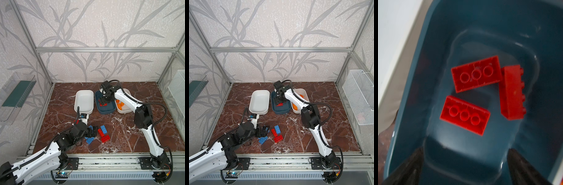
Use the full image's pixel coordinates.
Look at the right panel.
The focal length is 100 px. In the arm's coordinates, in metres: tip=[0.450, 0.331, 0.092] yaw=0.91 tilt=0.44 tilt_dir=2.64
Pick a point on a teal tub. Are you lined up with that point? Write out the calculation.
Teal tub: at (560, 47)
Going straight down, the gripper lands at: (465, 130)
Gap right in the picture ≈ 0.102 m
Gap up in the picture ≈ 0.095 m
Picture right, in the arm's axes = (cos(yaw), sin(yaw)) = (cos(0.91), sin(0.91)) = (0.614, 0.790)
Picture up, in the arm's axes = (-sin(yaw), cos(yaw)) = (-0.790, 0.614)
Move = gap right × picture right + gap up × picture up = 0.102 × (0.614, 0.790) + 0.095 × (-0.790, 0.614) = (-0.012, 0.139) m
Goal = tip + move = (0.450, 0.331) + (-0.012, 0.139) = (0.438, 0.470) m
Length of the move = √((-0.012)² + 0.139²) = 0.140 m
Lined up (within 0.02 m)? 0.140 ≥ 0.02, so no
